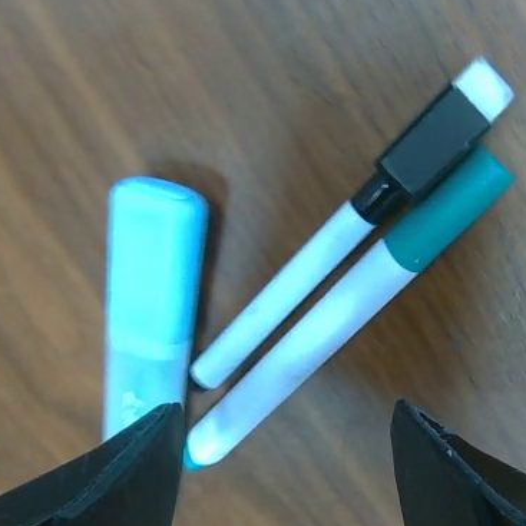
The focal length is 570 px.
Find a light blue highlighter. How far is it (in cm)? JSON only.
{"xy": [156, 218], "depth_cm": 13.4}
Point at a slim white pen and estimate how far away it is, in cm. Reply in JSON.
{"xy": [443, 135], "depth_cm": 11.8}
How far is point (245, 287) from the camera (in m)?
0.156
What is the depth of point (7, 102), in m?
0.150
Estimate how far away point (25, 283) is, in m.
0.173
